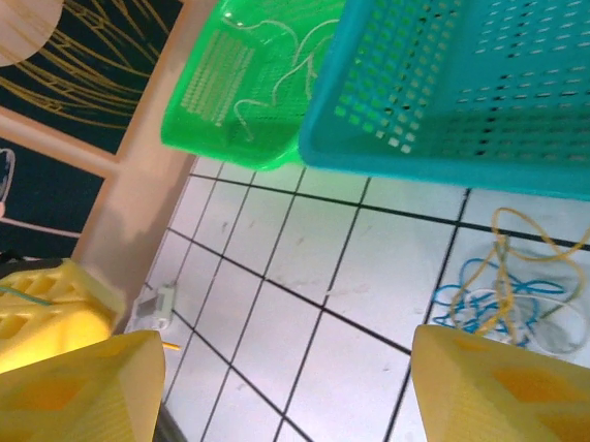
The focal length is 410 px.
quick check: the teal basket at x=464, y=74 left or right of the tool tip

Right.

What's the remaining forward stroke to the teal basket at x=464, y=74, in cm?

28.0 centimetres.

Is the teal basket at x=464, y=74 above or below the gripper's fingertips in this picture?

Above.

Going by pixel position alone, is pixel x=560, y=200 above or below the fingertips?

Above.

